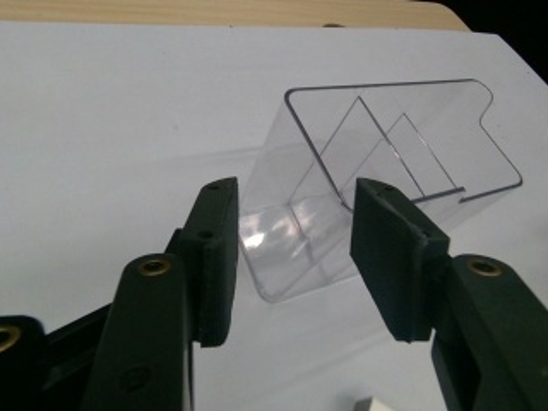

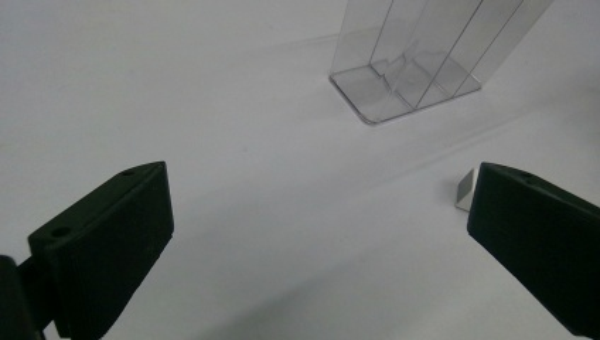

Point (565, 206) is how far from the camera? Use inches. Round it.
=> 3 inches
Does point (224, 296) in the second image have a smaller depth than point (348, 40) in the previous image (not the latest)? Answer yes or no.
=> yes
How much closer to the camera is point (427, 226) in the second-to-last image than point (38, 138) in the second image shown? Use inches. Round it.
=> 4 inches
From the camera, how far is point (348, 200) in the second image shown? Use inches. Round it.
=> 7 inches
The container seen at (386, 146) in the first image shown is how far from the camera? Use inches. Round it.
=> 8 inches
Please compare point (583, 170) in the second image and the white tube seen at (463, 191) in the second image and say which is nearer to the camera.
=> the white tube seen at (463, 191) in the second image
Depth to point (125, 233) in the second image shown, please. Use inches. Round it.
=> 3 inches
